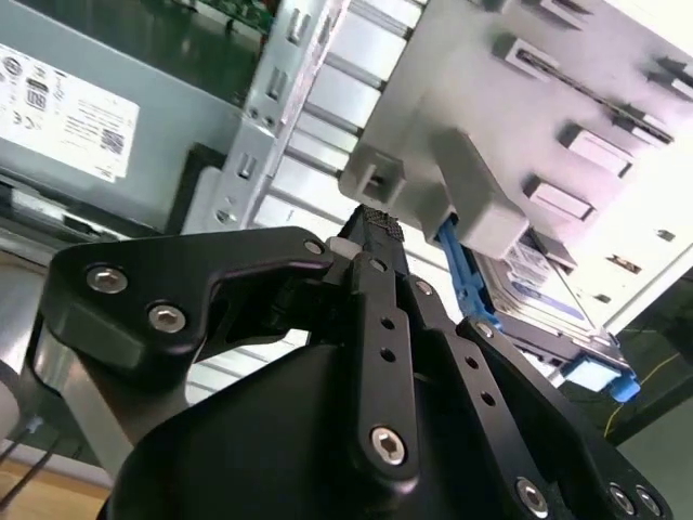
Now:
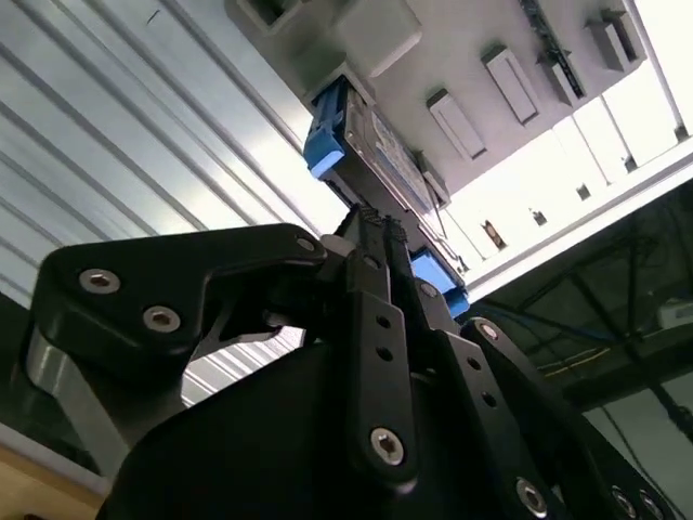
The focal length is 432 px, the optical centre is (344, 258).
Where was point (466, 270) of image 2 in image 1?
[608, 300]
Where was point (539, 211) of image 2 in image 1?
[663, 229]
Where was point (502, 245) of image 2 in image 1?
[637, 269]
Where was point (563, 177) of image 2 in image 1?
[677, 196]
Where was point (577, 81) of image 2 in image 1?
[660, 132]
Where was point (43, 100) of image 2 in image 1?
hidden
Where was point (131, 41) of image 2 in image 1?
hidden
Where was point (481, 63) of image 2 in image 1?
[562, 147]
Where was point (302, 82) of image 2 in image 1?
[415, 216]
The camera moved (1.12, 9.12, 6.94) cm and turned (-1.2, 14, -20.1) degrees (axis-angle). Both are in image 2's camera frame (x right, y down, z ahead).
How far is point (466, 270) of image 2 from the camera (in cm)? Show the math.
Same point in image 1: (608, 300)
Lens distortion: small
Corrected for the turn = (608, 300) rotated by (1.2, -14, 20.1) degrees = (456, 349)
Shift in y = 349 - 270 = 79 px
Pixels from centre = 349 - 258 = 91 px
Depth = (focal length * move down - pixels from centre * move ahead) / shift = (432 * 9.12 - 91 * 6.94) / 79 = (3939.84 - 631.54) / 79 = 3308.3 / 79 = 41.9 cm
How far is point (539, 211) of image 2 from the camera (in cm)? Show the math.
Same point in image 1: (663, 229)
Lens distortion: small
Corrected for the turn = (663, 229) rotated by (1.2, -14, 20.1) degrees = (517, 305)
Shift in y = 305 - 211 = 94 px
Pixels from centre = 305 - 258 = 47 px
Depth = (focal length * move down - pixels from centre * move ahead) / shift = (432 * 9.12 - 47 * 6.94) / 94 = (3939.84 - 326.18) / 94 = 3613.66 / 94 = 38.4 cm
